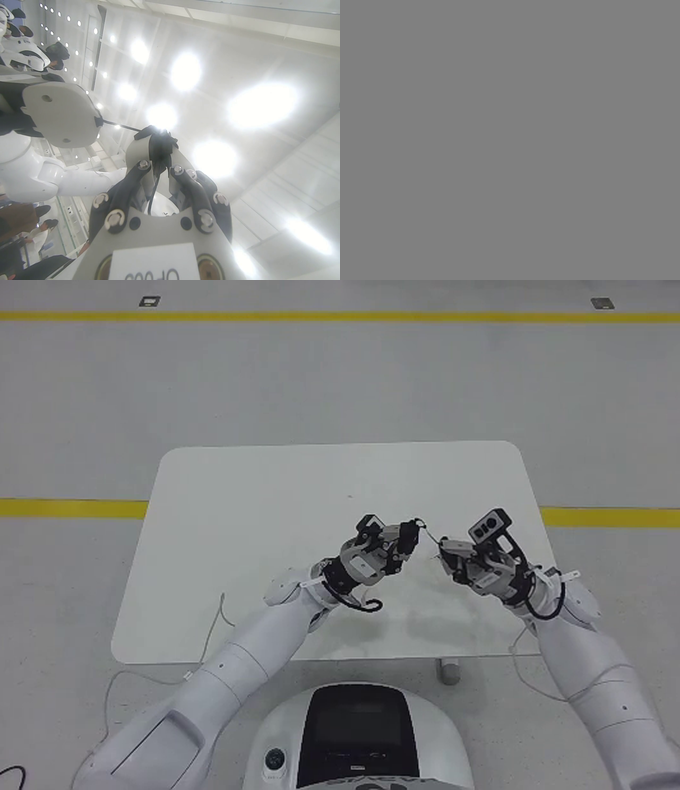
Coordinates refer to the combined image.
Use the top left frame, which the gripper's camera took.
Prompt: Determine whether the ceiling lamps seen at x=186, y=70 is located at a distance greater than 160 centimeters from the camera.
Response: yes

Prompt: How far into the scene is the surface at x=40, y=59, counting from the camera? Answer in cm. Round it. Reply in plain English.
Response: The surface at x=40, y=59 sits 133 centimeters from the camera.

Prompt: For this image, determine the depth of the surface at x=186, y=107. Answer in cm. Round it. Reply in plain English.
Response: The surface at x=186, y=107 appears at a camera distance of 418 centimeters.

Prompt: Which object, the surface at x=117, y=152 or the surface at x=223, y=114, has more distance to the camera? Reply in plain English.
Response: Of the surface at x=117, y=152 and the surface at x=223, y=114, the one with the larger depth is the surface at x=117, y=152.

